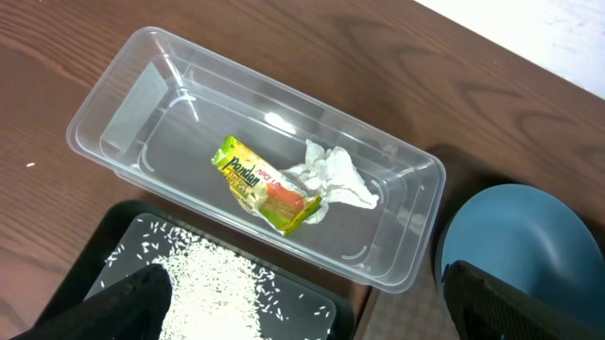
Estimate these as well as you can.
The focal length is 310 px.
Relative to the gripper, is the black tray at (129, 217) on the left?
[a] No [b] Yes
b
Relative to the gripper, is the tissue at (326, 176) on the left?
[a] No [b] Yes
a
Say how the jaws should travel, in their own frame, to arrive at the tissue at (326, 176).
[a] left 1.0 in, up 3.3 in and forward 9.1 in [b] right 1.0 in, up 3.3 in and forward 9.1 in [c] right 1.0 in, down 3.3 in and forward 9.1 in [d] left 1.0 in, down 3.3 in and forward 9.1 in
c
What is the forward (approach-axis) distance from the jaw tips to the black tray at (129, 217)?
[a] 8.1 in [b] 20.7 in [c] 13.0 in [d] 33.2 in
a
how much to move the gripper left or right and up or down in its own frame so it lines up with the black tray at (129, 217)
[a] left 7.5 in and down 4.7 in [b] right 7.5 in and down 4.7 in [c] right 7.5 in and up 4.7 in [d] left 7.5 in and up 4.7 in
a
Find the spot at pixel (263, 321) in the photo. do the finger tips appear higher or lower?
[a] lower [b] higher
b
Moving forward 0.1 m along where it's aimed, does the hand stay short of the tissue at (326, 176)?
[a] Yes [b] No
a
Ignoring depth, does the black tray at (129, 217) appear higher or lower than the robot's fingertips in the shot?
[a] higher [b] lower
a
